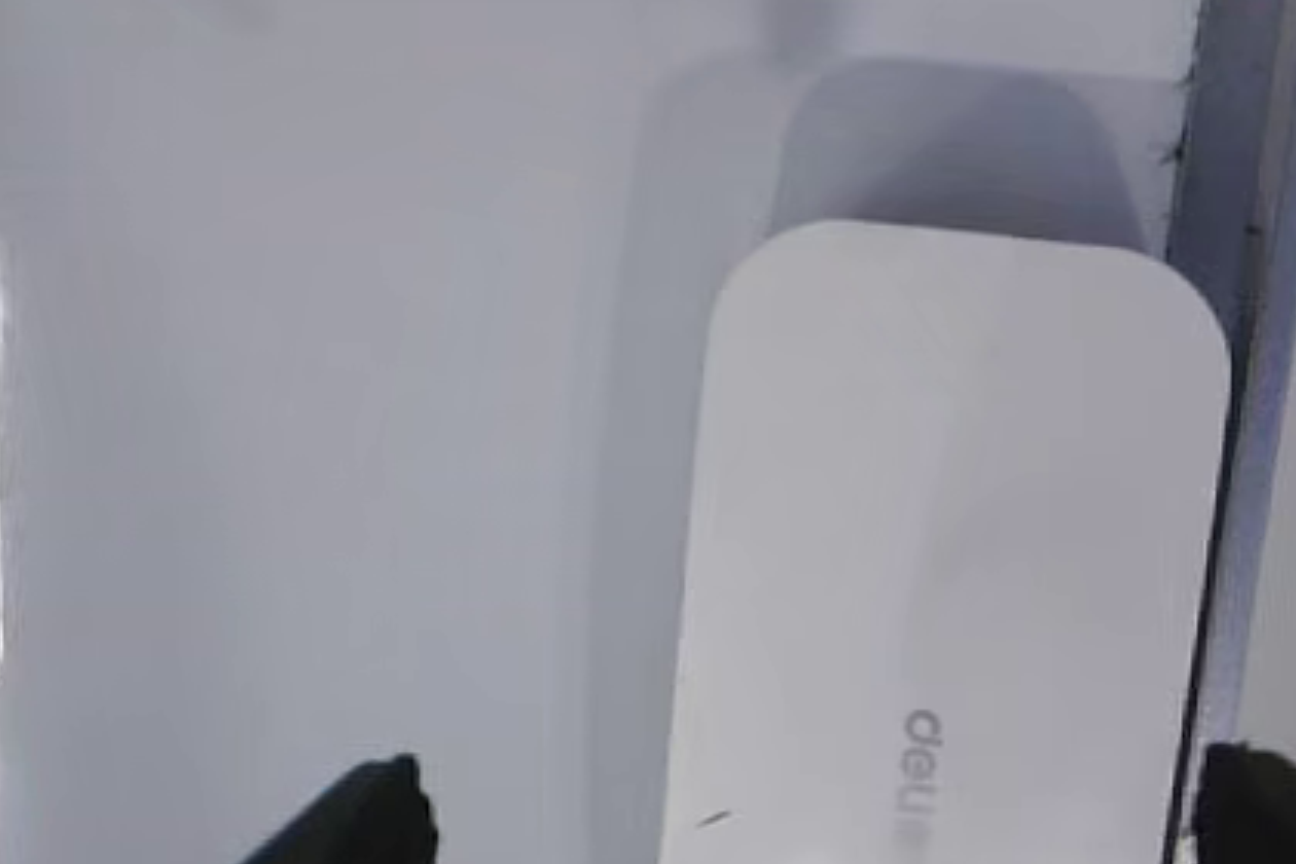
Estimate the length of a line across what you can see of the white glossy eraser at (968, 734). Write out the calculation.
Actual size ≈ 6.4 cm
Edge pixels: (676, 701), (1173, 758)
Size in the image = √((1173 − 676)² + (758 − 701)²) = 500 px
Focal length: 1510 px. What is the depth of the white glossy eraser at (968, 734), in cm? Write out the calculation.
Depth = focal length × actual size / size in the image = 1510 × 6.4 / 500 = 19.3 cm
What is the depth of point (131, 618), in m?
0.232
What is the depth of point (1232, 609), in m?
0.218
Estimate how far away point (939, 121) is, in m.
0.203
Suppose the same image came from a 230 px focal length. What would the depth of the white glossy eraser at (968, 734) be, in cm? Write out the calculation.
Depth = focal length × actual size / size in the image = 230 × 6.4 / 500 = 2.9 cm
